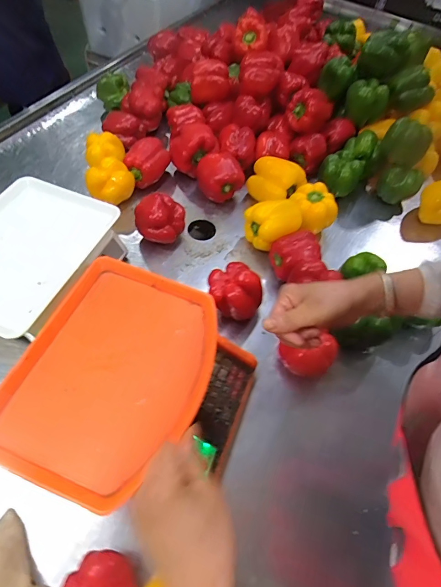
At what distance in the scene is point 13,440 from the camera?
1.316ft

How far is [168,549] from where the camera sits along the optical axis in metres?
0.261

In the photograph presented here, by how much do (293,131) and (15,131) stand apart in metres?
0.637

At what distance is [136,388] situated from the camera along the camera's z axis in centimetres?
45.5

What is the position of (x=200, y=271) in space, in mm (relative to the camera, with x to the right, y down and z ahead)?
(-38, -42, 685)

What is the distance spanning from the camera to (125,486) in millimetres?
383

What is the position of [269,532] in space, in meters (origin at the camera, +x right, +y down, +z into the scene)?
(0.064, 0.315, 0.475)

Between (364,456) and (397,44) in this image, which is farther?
(397,44)

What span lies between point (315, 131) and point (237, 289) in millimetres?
463

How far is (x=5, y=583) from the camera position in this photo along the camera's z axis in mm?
401

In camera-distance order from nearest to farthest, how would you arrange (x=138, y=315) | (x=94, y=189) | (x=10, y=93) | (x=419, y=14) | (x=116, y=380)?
1. (x=116, y=380)
2. (x=138, y=315)
3. (x=94, y=189)
4. (x=419, y=14)
5. (x=10, y=93)

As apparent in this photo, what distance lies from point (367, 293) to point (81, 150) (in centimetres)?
72.1

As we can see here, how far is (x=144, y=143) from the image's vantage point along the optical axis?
0.745 meters

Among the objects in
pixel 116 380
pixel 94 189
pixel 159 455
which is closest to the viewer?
pixel 159 455

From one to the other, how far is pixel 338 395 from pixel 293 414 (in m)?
0.084

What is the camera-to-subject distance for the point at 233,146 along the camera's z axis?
77.2 cm

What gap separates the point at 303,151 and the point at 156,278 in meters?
0.491

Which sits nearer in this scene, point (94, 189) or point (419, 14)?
point (94, 189)

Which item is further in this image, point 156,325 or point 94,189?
point 94,189

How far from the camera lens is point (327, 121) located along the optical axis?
0.804 m

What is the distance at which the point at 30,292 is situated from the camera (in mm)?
543

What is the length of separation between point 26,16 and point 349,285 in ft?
4.744

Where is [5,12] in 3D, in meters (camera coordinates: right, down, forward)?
(-0.685, -0.898, 1.149)
